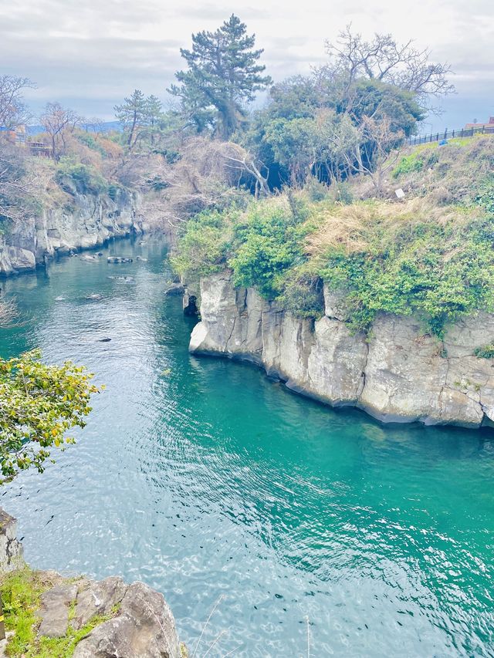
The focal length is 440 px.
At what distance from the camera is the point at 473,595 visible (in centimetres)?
1539

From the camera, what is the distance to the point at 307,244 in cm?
2859

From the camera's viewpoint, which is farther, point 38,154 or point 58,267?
point 38,154

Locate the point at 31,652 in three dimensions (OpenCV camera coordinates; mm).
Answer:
(-4652, 6974, 9547)

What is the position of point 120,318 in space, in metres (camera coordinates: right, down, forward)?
(-11.53, -0.92, 40.44)

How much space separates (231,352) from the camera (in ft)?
109

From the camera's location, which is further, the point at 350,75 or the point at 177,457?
the point at 350,75

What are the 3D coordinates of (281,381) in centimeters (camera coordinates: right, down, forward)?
(234, 357, 3014)

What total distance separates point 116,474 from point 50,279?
38628mm

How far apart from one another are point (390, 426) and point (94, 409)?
17.1 meters

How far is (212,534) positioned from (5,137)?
2432 inches

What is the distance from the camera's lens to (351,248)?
85.6 ft

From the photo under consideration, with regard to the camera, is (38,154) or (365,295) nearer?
(365,295)

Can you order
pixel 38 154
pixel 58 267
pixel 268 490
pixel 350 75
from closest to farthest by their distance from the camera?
pixel 268 490, pixel 350 75, pixel 58 267, pixel 38 154

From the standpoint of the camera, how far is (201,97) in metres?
57.2

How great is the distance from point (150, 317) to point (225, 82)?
34.0 m

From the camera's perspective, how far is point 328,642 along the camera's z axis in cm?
1386

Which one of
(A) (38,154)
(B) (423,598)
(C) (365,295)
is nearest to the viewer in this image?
(B) (423,598)

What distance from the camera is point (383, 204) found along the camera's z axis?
29.2 metres

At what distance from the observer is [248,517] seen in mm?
18594

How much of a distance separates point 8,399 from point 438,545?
53.6 ft

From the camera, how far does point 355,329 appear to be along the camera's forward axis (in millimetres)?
25609

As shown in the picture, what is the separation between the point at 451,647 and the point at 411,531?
4613 millimetres
